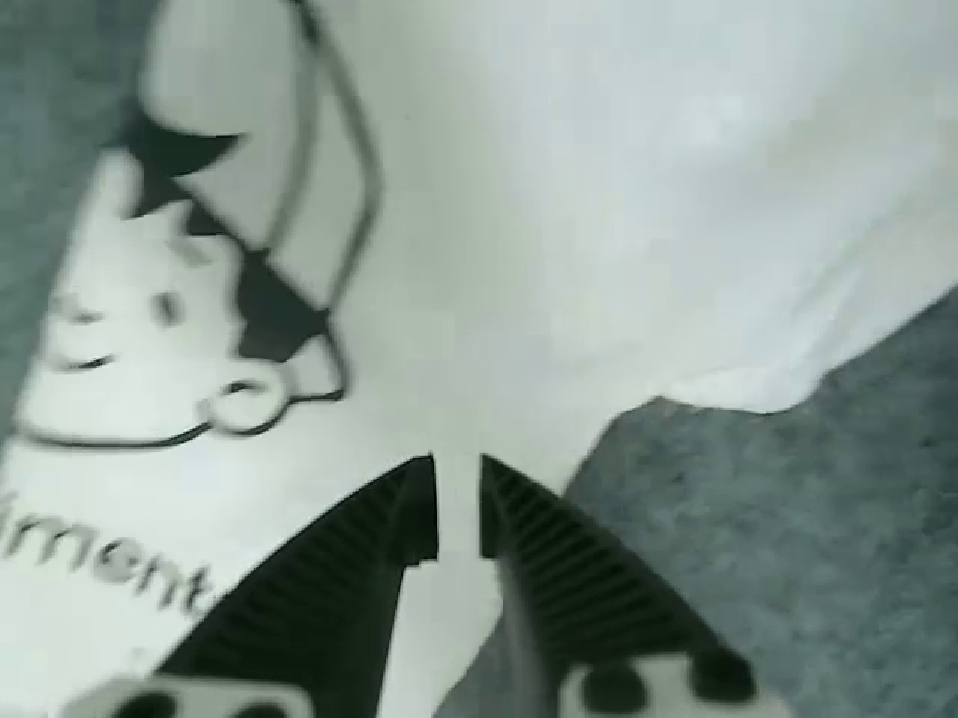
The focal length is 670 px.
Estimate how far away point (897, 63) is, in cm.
16.4
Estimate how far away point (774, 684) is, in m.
0.203
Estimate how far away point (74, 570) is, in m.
0.212
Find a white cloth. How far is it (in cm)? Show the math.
Location: (686, 201)
Edges: (38, 359), (846, 359)
Size in pixels = 846 - 38 = 808 px
Real size ≈ 22.7 cm
Depth = focal length × real size / size in pixels = 670 × 22.7 / 808 = 18.8 cm
